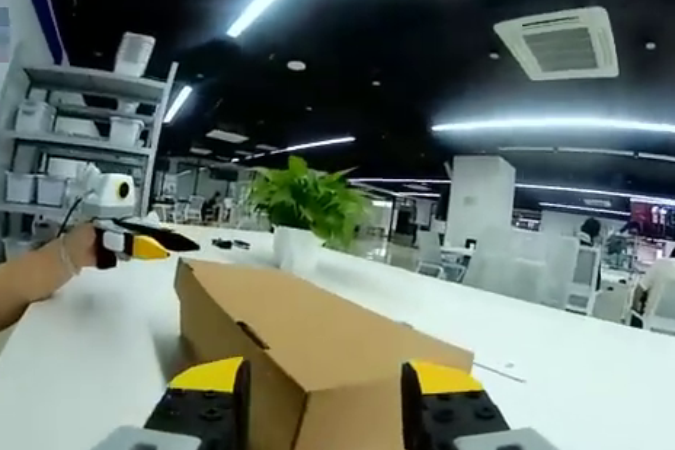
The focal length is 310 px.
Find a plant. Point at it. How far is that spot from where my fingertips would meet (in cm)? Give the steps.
Where the fingertips would meet: at (340, 350), depth ≈ 12.8 cm
Plant: at (300, 197), depth ≈ 85.0 cm
Forward = object depth - fingertip depth = 85.0 - 12.8 = 72.2 cm
Right of the fingertips ≈ -5.1 cm
Down from the fingertips ≈ -13.4 cm
Straight-line distance = sqrt(forward^2 + right^2 + down^2) = sqrt(72.2^2 + (-5.1)^2 + (-13.4)^2) = 73.6 cm
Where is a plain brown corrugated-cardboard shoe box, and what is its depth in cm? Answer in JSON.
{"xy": [326, 358], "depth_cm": 15.8}
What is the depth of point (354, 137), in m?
5.27
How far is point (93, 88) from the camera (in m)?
2.06
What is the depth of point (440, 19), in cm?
195.5
